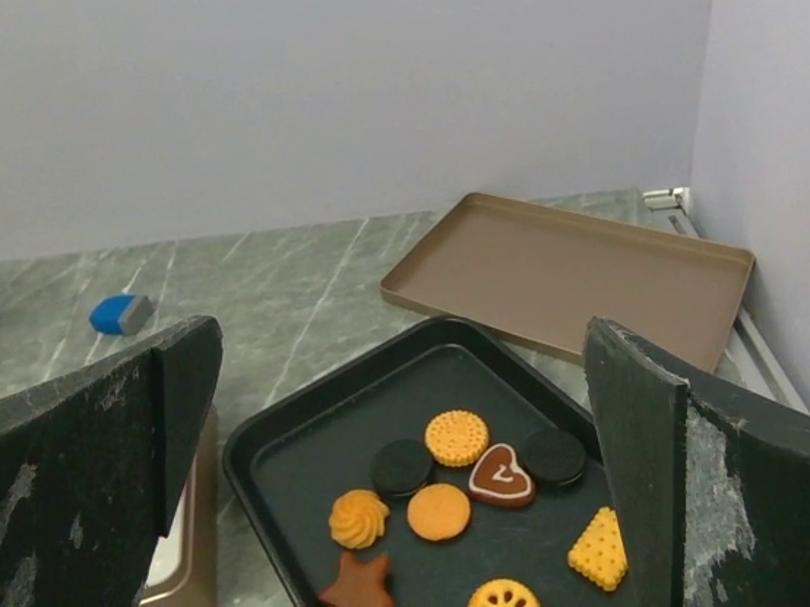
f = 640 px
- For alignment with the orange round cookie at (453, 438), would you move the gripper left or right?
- right
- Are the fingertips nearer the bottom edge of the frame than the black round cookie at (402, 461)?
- no
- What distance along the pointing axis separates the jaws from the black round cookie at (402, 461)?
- ~0.104 metres
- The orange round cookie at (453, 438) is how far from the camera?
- ~0.483 metres
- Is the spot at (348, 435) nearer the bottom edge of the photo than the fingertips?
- yes
